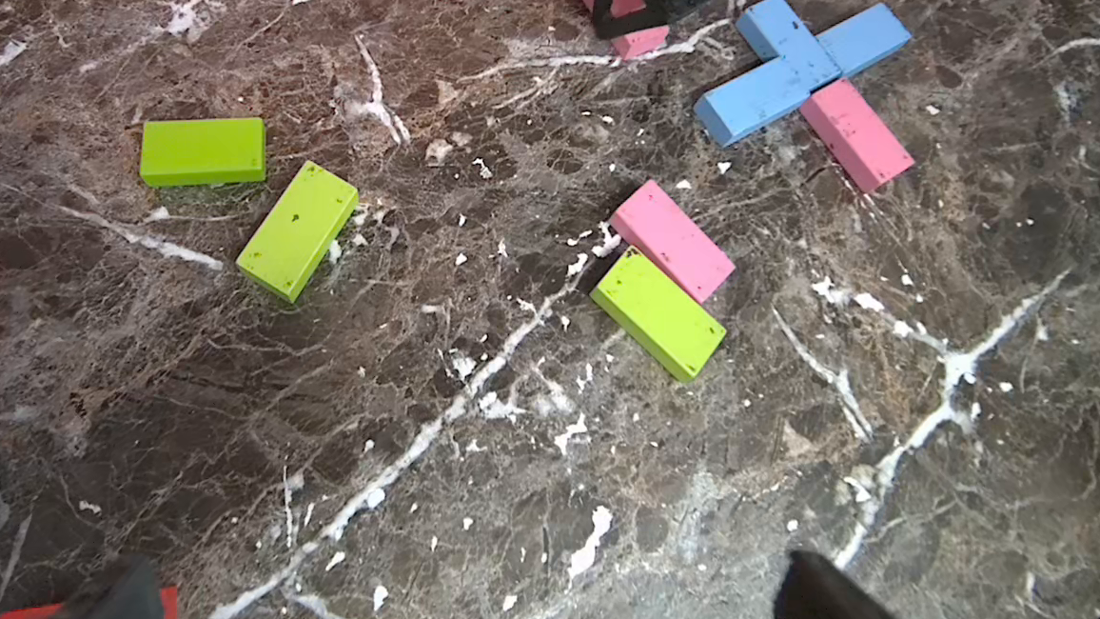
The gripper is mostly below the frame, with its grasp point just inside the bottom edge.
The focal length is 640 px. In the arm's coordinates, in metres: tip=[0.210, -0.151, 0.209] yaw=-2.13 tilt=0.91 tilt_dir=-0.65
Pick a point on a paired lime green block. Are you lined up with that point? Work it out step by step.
Paired lime green block: pixel (192, 152)
Going straight down, the gripper lands at: (409, 559)
Error right in the picture ≈ -0.114 m
Error up in the picture ≈ 0.171 m
Picture right, in the arm's axes = (cos(yaw), sin(yaw)) = (cos(-2.13), sin(-2.13)) = (-0.531, -0.848)
Picture up, in the arm's axes = (-sin(yaw), cos(yaw)) = (0.848, -0.531)
Move = error right × picture right + error up × picture up = -0.114 × (-0.531, -0.848) + 0.171 × (0.848, -0.531) = (0.206, 0.006) m
Goal = tip + move = (0.210, -0.151) + (0.206, 0.006) = (0.416, -0.145) m
Length of the move = √(0.206² + 0.006²) = 0.206 m
Lined up (within 0.02 m)? 0.206 ≥ 0.02, so no
